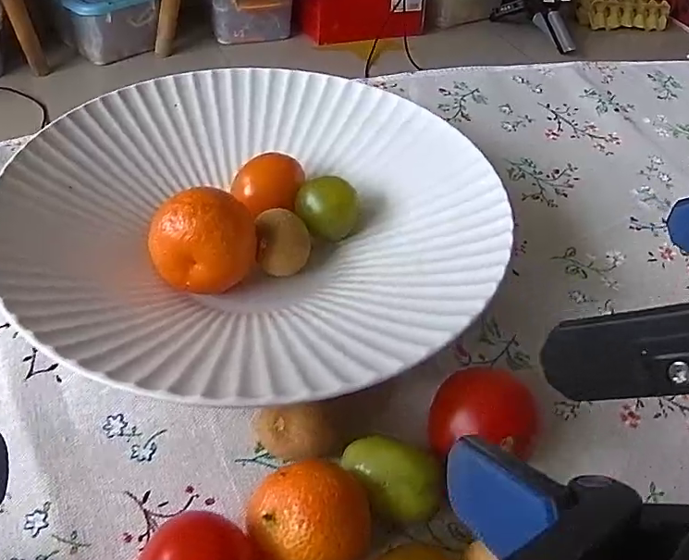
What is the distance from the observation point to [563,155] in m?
0.39

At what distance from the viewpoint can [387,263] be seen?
27.3cm

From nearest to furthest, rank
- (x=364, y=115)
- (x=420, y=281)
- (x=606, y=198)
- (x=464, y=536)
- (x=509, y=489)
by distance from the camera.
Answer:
(x=509, y=489), (x=464, y=536), (x=420, y=281), (x=364, y=115), (x=606, y=198)

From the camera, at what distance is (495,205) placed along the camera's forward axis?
269 mm

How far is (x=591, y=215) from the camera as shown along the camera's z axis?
0.35 meters

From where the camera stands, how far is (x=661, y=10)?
1482 mm

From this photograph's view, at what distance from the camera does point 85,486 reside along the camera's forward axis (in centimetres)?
20.8

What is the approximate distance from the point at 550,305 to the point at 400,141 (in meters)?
0.10

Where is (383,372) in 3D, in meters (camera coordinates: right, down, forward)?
(0.012, 0.027, 0.201)

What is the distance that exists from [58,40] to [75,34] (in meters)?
0.03

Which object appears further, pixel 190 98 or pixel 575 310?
pixel 190 98

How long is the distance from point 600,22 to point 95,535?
5.106ft

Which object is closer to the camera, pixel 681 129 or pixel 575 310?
pixel 575 310

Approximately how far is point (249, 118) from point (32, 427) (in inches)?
7.10

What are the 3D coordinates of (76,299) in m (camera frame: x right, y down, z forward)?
(-0.094, 0.007, 0.230)

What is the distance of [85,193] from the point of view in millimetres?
279

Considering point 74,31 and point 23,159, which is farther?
point 74,31

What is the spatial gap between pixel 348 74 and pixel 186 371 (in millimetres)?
1006

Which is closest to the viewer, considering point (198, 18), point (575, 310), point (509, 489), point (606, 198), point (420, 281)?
point (509, 489)

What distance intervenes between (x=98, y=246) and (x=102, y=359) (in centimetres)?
7.7

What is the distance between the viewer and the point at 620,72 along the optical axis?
48.3 cm

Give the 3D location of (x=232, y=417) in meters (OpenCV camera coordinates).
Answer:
(-0.039, 0.049, 0.238)

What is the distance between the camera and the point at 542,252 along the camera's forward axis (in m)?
0.32
